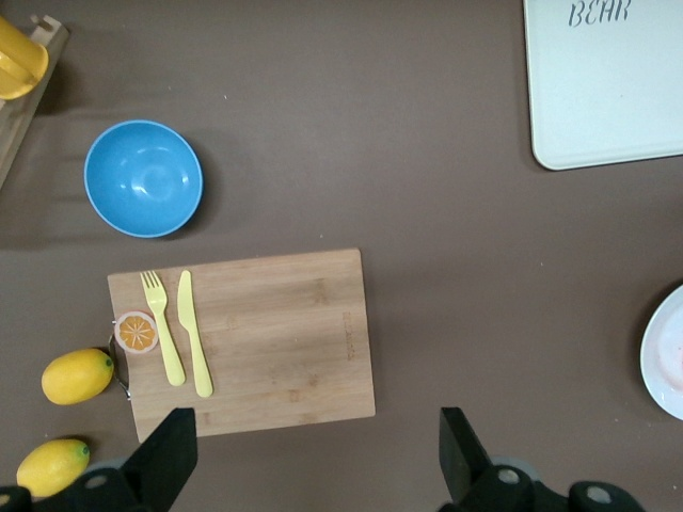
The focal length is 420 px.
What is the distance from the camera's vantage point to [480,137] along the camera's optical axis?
0.547 m

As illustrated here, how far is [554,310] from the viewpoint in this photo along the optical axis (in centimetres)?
58.6

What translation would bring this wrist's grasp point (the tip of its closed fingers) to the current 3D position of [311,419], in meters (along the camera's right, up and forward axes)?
(-0.037, -0.160, 0.412)

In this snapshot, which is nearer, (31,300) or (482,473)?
(482,473)

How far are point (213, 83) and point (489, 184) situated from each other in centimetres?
38.2

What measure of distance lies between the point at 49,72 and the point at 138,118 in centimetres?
10.7

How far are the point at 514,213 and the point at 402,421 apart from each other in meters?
0.334

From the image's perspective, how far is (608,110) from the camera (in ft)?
1.801

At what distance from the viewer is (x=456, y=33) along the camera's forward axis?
1.731 ft

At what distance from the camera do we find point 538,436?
0.611 m

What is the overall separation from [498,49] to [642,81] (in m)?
0.200

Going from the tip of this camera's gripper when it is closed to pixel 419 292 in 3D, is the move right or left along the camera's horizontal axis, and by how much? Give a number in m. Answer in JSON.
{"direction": "right", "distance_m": 0.114}

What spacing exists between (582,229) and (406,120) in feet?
0.949

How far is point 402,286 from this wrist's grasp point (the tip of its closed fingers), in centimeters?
41.6

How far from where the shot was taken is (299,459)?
0.597m

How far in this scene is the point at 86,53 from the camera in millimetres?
508

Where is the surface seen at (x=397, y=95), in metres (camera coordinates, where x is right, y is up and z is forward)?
(0.068, 0.214, 0.534)

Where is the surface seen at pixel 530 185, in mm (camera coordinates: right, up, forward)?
(253, 103, 559)

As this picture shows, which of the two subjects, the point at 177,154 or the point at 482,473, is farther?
the point at 177,154

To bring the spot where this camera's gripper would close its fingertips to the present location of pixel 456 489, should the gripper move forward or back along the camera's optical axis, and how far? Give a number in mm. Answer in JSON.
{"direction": "back", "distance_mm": 40}

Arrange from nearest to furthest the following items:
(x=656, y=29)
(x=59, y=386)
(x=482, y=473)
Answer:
(x=482, y=473) → (x=59, y=386) → (x=656, y=29)

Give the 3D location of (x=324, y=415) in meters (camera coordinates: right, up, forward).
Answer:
(-0.028, -0.216, 0.576)

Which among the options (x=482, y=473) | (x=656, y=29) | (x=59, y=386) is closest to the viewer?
(x=482, y=473)

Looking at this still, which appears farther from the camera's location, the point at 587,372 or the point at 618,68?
the point at 587,372

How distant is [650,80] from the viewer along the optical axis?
546 mm

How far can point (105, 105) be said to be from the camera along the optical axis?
51.7 cm

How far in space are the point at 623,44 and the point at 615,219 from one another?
0.229 meters
